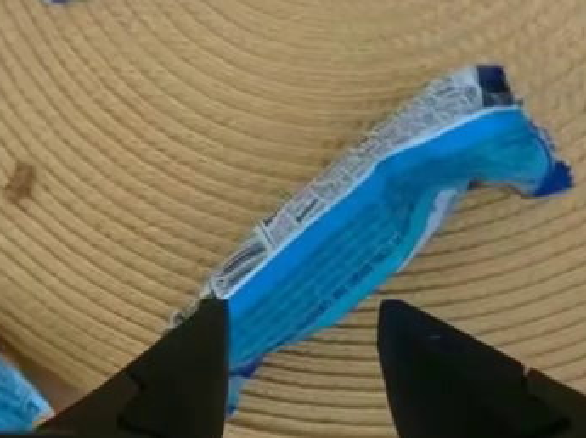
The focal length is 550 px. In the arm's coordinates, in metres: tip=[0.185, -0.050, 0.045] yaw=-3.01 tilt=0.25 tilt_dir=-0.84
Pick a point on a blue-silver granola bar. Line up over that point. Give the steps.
Blue-silver granola bar: at (388, 233)
Going straight down, the gripper lands at: (311, 285)
Gap right in the image ≈ 0.018 m
Gap up in the image ≈ 0.013 m
Image right, in the arm's axes = (cos(yaw), sin(yaw)) = (cos(-3.01), sin(-3.01)) = (-0.991, -0.131)
Image up, in the arm's axes = (-sin(yaw), cos(yaw)) = (0.131, -0.991)
Move = gap right × image right + gap up × image up = 0.018 × (-0.991, -0.131) + 0.013 × (0.131, -0.991) = (-0.016, -0.015) m
New position = tip + move = (0.185, -0.050) + (-0.016, -0.015) = (0.169, -0.065) m
Distance to move = √((-0.016)² + (-0.015)²) = 0.022 m
Lined up before the move (within 0.02 m)? 0.022 ≥ 0.02, so no
